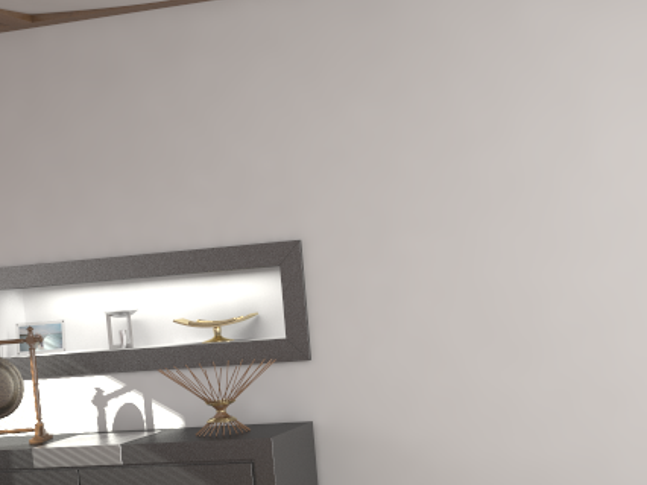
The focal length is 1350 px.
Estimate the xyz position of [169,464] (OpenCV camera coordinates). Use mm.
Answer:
(-615, 883, 5318)

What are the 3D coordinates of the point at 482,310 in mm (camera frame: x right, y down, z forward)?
(647, 279, 5475)

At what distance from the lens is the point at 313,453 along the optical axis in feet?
18.4

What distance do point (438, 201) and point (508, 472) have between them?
1141 millimetres

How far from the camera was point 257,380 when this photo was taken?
227 inches

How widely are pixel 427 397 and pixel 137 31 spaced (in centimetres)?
202

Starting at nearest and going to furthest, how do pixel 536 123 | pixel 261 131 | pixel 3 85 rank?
pixel 536 123, pixel 261 131, pixel 3 85

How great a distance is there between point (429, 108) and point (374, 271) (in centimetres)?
70

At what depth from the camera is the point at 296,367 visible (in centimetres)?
572

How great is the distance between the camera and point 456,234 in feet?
18.1

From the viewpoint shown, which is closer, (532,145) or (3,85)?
(532,145)

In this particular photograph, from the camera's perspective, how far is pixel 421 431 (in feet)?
18.2

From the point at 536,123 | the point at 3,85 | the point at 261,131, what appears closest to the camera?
the point at 536,123

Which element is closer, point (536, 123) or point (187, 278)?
point (536, 123)

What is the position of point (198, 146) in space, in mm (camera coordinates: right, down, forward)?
(-537, -405, 5860)

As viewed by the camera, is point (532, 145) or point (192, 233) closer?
point (532, 145)

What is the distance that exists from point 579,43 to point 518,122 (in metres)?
0.38

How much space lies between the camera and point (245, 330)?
606cm

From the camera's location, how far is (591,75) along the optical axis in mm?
5340

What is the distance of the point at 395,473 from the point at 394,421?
22cm

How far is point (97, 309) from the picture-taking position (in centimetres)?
629

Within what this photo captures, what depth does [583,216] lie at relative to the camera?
17.5 feet

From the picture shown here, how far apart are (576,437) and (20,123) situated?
281 cm
